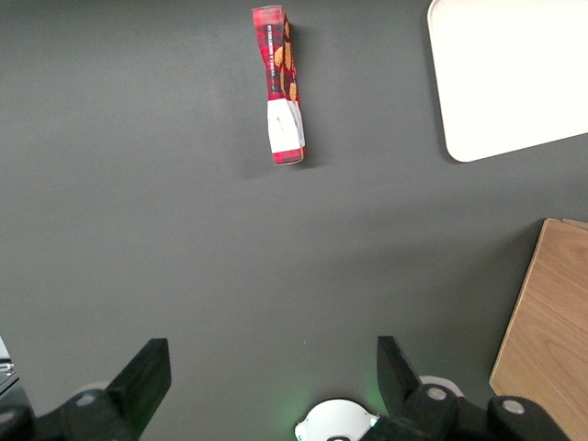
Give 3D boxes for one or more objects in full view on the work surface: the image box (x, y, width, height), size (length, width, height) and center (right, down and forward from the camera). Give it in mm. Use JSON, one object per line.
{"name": "red plaid snack package", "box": [253, 6, 53, 159], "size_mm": [203, 48, 118], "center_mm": [-16, -195, 543]}

